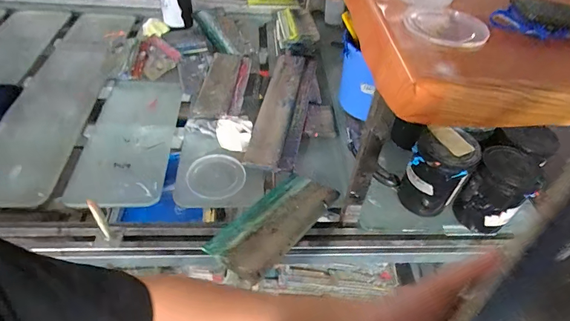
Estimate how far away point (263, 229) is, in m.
0.72
